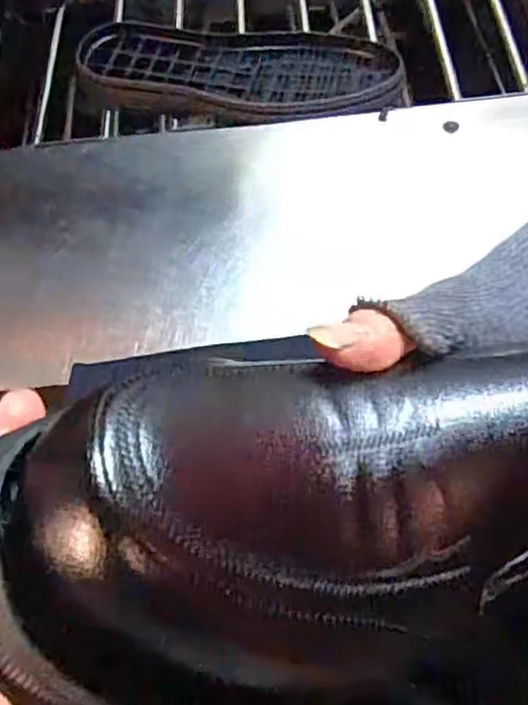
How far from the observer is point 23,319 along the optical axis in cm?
50.6

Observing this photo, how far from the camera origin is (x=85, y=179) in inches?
21.57

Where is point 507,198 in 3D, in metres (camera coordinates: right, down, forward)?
(0.192, -0.125, 0.537)

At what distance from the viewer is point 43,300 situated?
51.1cm

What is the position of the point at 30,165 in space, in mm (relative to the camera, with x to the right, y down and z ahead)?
(-197, -160, 559)

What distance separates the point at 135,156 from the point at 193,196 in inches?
2.50

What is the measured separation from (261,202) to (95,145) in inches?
6.09

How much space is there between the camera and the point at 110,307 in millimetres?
502

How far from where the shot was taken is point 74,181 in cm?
54.9

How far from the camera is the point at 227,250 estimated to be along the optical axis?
52.3 centimetres

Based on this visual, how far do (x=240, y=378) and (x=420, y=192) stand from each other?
376mm

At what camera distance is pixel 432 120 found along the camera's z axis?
1.817ft

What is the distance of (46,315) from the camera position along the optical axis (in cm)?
50.6

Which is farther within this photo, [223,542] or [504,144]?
[504,144]

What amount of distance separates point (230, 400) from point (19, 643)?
0.08m

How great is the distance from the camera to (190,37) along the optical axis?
0.62 meters

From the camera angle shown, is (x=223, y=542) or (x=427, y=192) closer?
(x=223, y=542)

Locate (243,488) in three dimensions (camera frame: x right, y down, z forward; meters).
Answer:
(-0.006, 0.038, 0.212)

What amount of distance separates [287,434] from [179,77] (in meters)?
0.48

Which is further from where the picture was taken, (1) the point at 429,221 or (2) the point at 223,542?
(1) the point at 429,221

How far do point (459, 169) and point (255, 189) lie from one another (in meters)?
0.17
